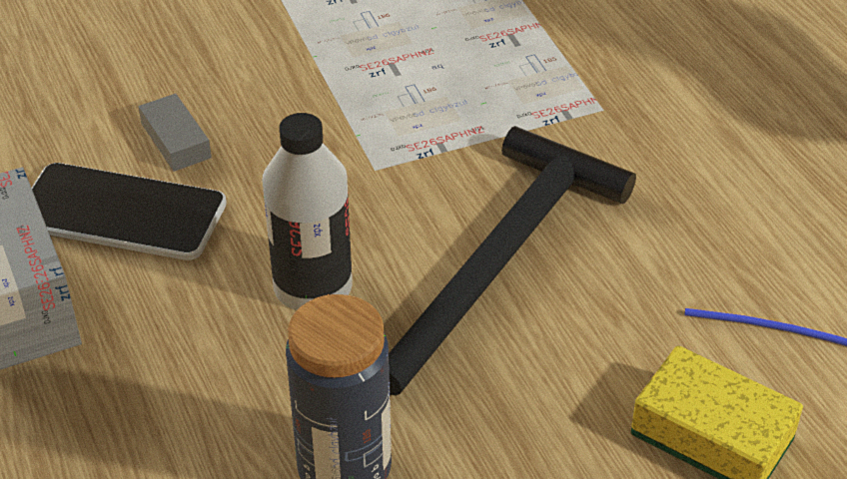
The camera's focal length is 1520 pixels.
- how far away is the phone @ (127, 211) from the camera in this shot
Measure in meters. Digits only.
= 1.21
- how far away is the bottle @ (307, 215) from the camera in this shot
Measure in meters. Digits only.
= 1.07
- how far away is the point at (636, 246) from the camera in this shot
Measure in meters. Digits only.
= 1.19
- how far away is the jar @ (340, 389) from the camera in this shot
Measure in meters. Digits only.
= 0.93
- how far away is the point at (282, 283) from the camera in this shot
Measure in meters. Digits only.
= 1.14
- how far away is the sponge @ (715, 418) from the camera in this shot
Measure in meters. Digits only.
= 1.03
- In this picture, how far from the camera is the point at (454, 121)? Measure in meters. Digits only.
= 1.30
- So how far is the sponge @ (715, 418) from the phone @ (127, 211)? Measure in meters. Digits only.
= 0.49
